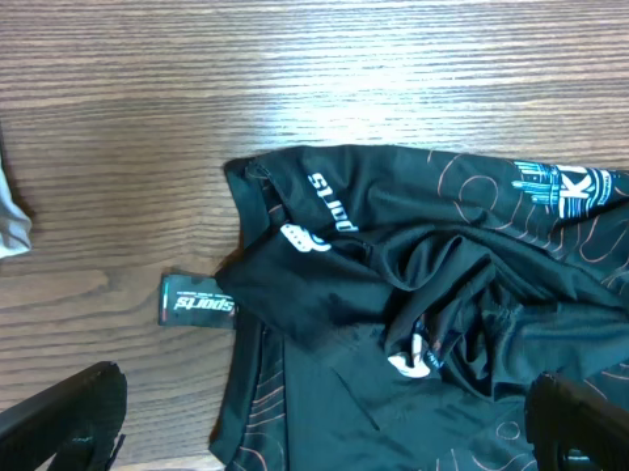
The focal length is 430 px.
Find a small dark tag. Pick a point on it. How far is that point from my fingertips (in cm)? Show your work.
Where the fingertips would meet: at (324, 387), depth ≈ 9.5 cm
Small dark tag: at (198, 306), depth ≈ 24.5 cm
Ahead = object depth − fingertip depth = 24.5 − 9.5 = 15.0 cm
Right of the fingertips ≈ -7.4 cm
Down from the fingertips ≈ 0.7 cm
Distance = √(ahead² + right² + down²) = √(15.0² + (-7.4)² + 0.7²) = 16.7 cm
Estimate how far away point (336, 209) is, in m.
0.24
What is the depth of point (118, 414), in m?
0.09
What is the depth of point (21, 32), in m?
0.21
